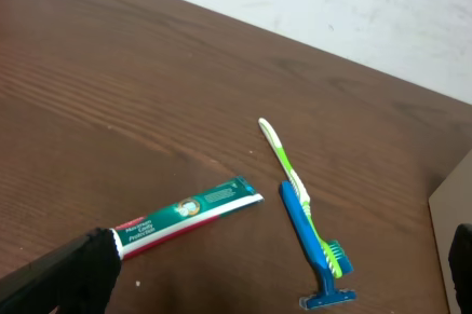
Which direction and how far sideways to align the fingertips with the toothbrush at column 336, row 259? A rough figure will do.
From here, 0.05 m right.
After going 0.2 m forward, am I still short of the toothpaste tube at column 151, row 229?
no
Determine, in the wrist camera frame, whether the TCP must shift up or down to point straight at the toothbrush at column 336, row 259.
Down, in the camera frame.
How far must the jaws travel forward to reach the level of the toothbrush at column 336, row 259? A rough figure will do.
About 0.13 m, forward only.
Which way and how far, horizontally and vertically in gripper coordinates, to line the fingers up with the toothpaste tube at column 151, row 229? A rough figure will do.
It's 0.08 m left and 0.10 m down.
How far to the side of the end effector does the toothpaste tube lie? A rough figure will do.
About 0.08 m left.
